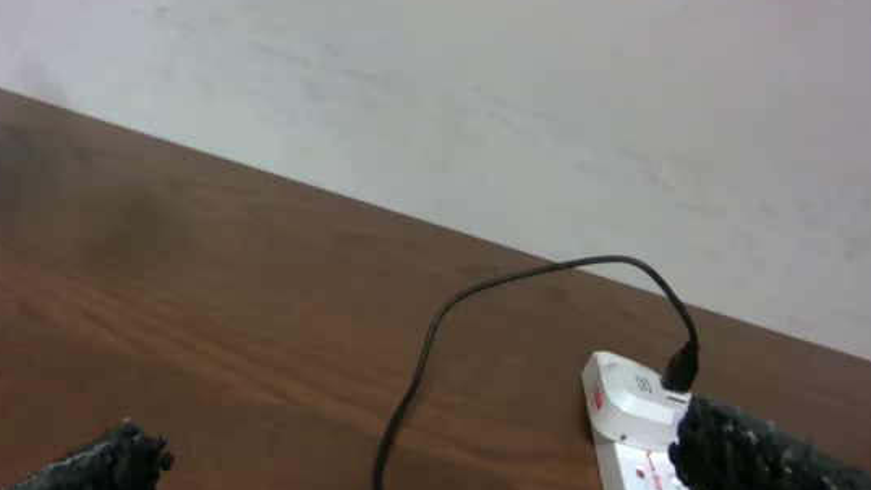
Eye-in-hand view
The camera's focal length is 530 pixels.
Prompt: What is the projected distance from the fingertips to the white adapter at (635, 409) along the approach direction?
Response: 0.182 m

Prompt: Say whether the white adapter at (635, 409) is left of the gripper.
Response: no

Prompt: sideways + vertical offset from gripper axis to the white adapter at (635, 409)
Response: right 0.142 m, down 0.139 m

